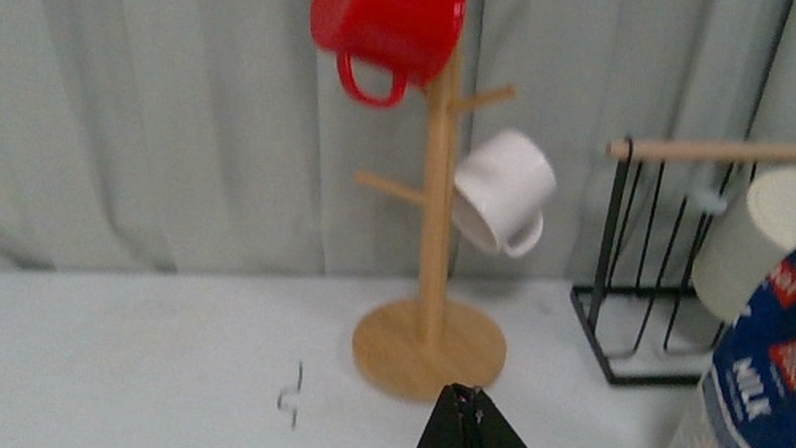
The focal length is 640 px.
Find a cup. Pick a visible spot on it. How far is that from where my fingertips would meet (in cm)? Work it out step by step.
Where the fingertips would meet: pixel (448, 391), depth: about 10.2 cm
Cup: pixel (387, 8), depth: about 33.9 cm
Forward = object depth - fingertip depth = 33.9 - 10.2 = 23.7 cm
Right of the fingertips: about -1.2 cm
Down from the fingertips: about -15.4 cm
Straight-line distance = sqrt(forward^2 + right^2 + down^2) = sqrt(23.7^2 + (-1.2)^2 + (-15.4)^2) = 28.3 cm
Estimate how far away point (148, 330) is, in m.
0.546
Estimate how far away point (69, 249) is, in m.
0.593
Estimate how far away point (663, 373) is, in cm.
50.5
